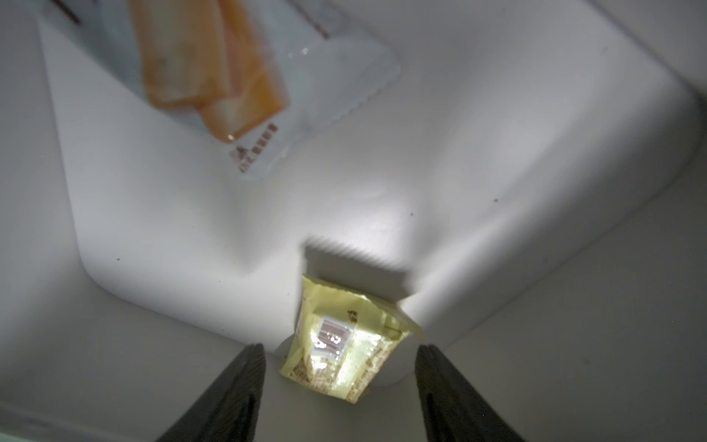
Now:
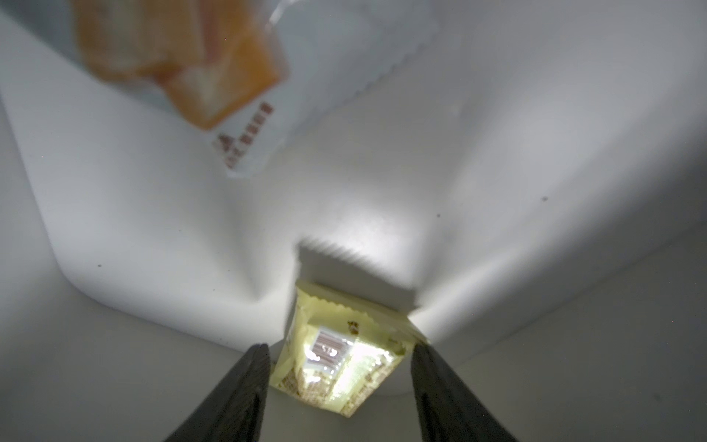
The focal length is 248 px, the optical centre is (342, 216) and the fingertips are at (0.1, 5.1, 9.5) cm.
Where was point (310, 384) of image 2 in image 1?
[318, 371]
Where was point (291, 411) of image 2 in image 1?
[297, 399]
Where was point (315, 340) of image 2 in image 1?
[320, 328]
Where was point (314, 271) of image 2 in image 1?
[317, 267]
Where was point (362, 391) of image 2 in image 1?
[364, 376]
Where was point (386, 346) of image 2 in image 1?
[382, 332]
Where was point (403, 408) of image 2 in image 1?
[403, 396]
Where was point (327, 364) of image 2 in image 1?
[332, 351]
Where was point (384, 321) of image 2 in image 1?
[379, 306]
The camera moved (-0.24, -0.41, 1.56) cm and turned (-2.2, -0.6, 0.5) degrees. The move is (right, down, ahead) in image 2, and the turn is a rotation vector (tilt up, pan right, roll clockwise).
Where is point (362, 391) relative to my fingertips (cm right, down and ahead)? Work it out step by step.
In image 1: (364, 376)
Lens distortion: small
Corrected for the turn = (364, 376) rotated by (2.2, 0.6, -0.5) degrees = (367, 363)
Shift in y = 363 − 391 = -28 px
Pixels from centre = 363 − 216 = 147 px
Depth = (focal length × move down − pixels from centre × move ahead) / shift = (248 × (-0.41) − 147 × 1.56) / (-28) = (-101.68 − 229.32) / (-28) = -331 / (-28) = 11.8 cm
Right of the camera ≈ 0.9 cm
Down from the camera ≈ 7.8 cm
From the fingertips = (right, down, depth) − fingertips = (0.9, 7.8, 11.8) − (0.1, 5.1, 9.5) = (0.8, 2.7, 2.3) cm
Would the fingertips close on that exact spot? no
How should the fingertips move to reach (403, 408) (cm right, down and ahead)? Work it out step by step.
In image 1: (403, 396)
Lens distortion: small
Corrected for the turn = (403, 396) rotated by (2.2, 0.6, -0.5) degrees = (406, 382)
Shift in y = 382 − 408 = -26 px
Pixels from centre = 382 − 216 = 166 px
Depth = (focal length × move down − pixels from centre × move ahead) / shift = (248 × (-0.41) − 166 × 1.56) / (-26) = (-101.68 − 258.96) / (-26) = -360.64 / (-26) = 13.9 cm
Right of the camera ≈ 3.4 cm
Down from the camera ≈ 10.1 cm
From the fingertips = (right, down, depth) − fingertips = (3.4, 10.1, 13.9) − (0.1, 5.1, 9.5) = (3.3, 5.0, 4.4) cm
Would the fingertips close on that exact spot? no
